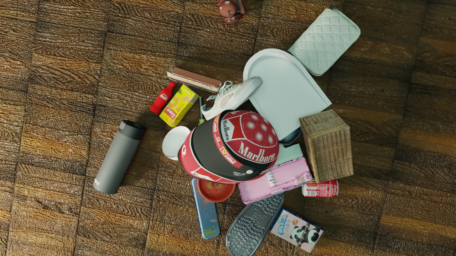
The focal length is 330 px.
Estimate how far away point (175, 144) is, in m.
1.027
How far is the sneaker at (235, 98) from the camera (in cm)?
99.9
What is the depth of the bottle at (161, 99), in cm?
107.9
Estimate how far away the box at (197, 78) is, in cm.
107.4
